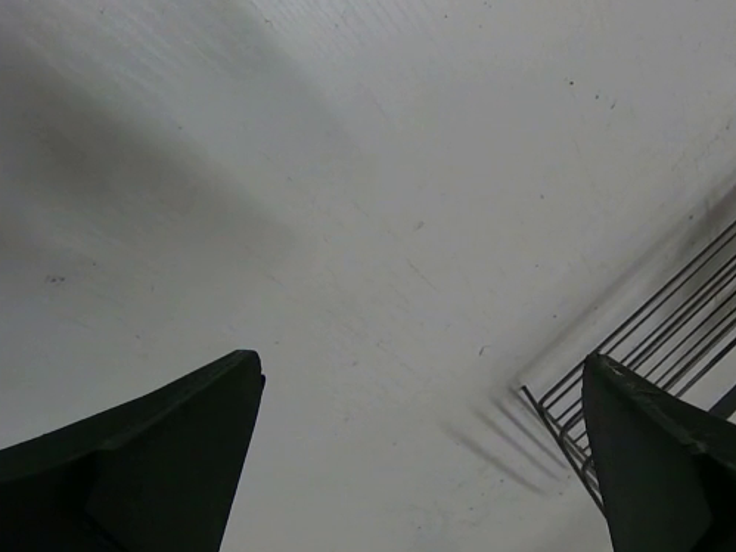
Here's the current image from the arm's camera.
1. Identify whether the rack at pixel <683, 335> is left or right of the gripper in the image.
right
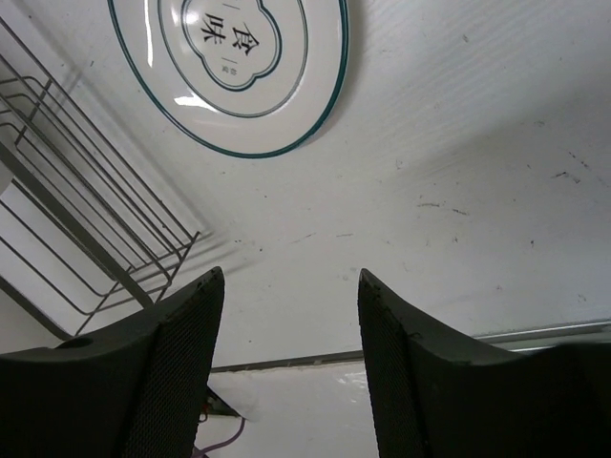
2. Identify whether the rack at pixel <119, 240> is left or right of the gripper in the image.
left
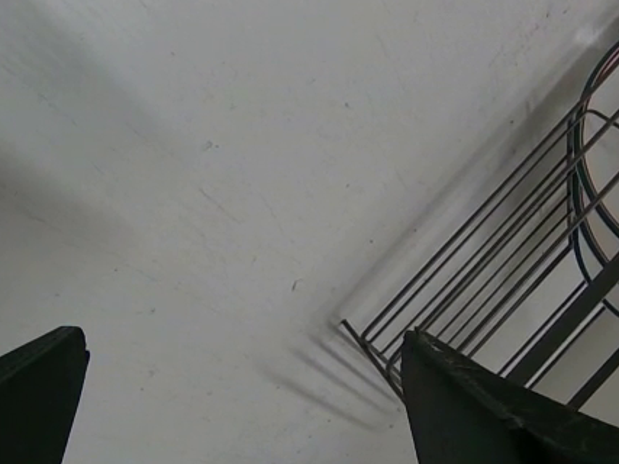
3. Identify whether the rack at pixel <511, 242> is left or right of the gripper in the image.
right
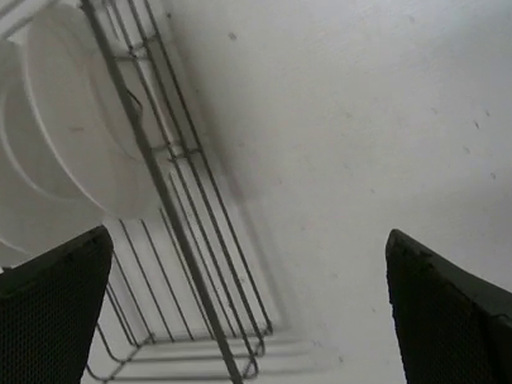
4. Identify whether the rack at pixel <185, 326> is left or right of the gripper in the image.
left
